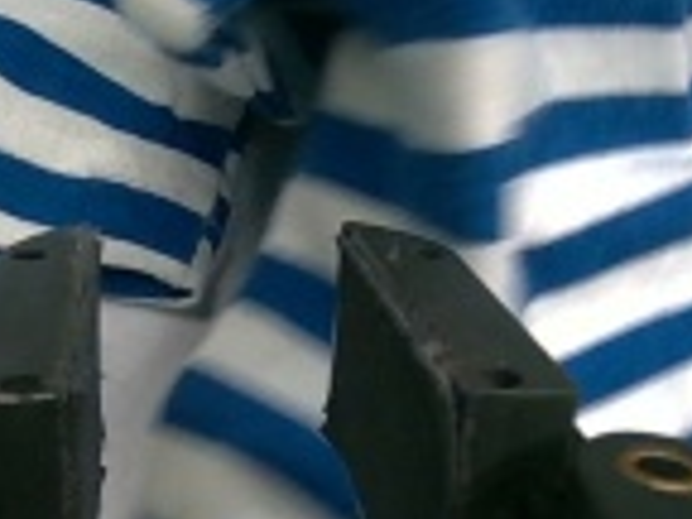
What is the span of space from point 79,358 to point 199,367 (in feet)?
0.16

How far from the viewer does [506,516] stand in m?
0.08

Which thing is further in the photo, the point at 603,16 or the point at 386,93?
the point at 603,16

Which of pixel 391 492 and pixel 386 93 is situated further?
pixel 386 93

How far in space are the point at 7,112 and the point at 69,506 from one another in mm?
80

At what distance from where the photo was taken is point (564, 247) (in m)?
0.15

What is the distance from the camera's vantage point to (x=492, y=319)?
0.308 feet

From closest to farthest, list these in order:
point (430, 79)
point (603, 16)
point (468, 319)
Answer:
point (468, 319), point (430, 79), point (603, 16)

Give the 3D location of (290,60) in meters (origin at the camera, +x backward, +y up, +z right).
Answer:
(-0.136, 0.025, -0.008)

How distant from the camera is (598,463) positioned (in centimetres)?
8.0

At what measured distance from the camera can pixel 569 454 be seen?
82 mm

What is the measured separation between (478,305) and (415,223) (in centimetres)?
2.9

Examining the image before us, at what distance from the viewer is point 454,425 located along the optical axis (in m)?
0.08

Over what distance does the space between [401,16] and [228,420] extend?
0.165ft

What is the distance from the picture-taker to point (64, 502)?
7.7cm

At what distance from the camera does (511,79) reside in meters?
0.12

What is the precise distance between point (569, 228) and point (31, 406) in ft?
0.32

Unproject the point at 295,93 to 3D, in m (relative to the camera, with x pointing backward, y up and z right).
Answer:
(-0.141, 0.021, -0.007)

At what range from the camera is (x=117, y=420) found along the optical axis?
0.13m

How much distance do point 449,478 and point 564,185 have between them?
0.262 feet

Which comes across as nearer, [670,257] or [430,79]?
[430,79]

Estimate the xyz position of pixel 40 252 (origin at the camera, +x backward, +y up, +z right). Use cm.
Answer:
(-10.3, 0.1, -3.1)

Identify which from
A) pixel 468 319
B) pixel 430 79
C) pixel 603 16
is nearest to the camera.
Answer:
pixel 468 319
